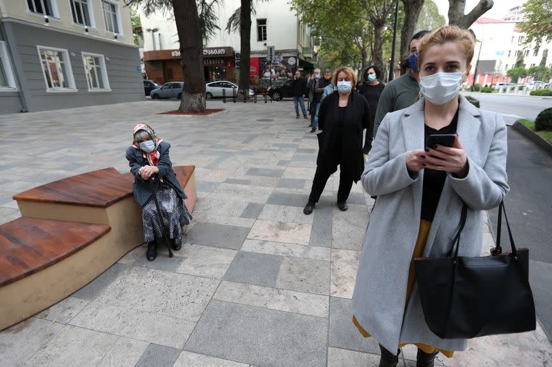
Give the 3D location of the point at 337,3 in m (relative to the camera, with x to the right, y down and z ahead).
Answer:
(3.83, -11.28, 19.75)

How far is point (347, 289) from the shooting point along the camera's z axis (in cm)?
272

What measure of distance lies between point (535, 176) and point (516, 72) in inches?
2461

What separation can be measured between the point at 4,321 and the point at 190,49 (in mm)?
12355

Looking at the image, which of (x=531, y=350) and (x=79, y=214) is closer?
(x=531, y=350)

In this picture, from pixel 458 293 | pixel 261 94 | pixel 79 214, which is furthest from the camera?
pixel 261 94

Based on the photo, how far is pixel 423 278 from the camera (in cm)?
132

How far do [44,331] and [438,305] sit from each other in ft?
8.68

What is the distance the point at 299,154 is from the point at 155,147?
447 cm

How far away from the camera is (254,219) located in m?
4.04

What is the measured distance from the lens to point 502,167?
53.0 inches

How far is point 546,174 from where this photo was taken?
20.2 feet

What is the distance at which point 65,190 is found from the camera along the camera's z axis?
10.8 feet

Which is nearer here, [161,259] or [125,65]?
[161,259]

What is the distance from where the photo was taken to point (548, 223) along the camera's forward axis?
4141mm

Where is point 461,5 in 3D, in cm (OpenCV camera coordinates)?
(507, -485, 859)

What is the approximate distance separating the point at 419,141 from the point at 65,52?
68.5ft

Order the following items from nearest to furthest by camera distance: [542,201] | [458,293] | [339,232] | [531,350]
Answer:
1. [458,293]
2. [531,350]
3. [339,232]
4. [542,201]

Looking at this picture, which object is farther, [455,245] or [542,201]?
[542,201]

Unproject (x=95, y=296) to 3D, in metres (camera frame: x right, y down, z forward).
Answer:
(-1.53, 0.96, 2.68)

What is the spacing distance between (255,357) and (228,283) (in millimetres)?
820

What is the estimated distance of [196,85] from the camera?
13672 mm

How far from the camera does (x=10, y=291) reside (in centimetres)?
229
